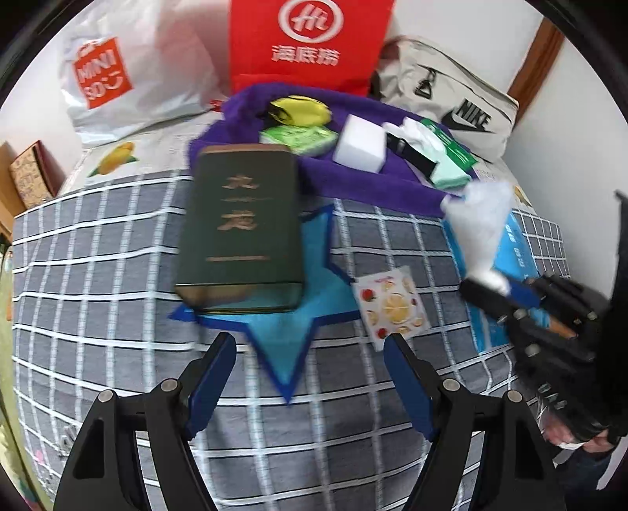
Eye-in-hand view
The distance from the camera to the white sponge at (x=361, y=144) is 231 millimeters.
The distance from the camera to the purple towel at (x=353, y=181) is 212 millimeters.
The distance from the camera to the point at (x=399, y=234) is 232 millimeters.
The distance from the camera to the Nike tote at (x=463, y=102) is 283 millimeters.
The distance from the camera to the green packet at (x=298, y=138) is 228 millimeters.
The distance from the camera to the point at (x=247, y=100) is 256 millimeters.
